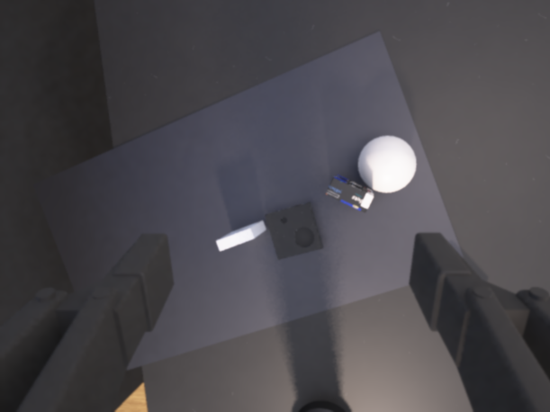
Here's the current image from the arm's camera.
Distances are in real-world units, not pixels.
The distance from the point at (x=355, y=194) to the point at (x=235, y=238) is 163 mm.
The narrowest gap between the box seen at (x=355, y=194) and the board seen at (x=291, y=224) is 34 mm.
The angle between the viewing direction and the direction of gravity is 14 deg.
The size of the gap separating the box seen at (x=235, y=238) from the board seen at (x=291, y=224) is 7 mm.
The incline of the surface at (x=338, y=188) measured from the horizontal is 0 deg.
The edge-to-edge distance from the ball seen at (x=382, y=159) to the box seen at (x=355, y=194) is 5 mm.
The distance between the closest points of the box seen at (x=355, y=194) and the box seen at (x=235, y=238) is 107 mm.
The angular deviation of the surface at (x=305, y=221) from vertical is 90 deg.
